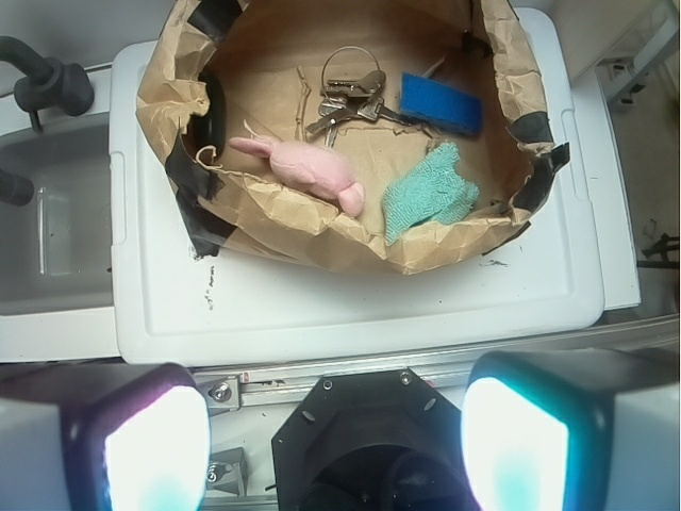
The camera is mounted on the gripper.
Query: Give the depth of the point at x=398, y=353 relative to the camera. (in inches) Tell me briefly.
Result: Looks like 11.1 inches.
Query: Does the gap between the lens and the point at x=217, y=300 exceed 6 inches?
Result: yes
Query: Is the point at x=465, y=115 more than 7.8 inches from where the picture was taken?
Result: yes
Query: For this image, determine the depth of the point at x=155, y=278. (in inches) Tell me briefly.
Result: 11.5 inches or so.
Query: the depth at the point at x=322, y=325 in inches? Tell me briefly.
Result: Maybe 11.2 inches.
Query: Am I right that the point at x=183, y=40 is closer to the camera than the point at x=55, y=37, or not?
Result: yes
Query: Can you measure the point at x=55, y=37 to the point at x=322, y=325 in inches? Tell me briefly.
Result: ~14.4 inches
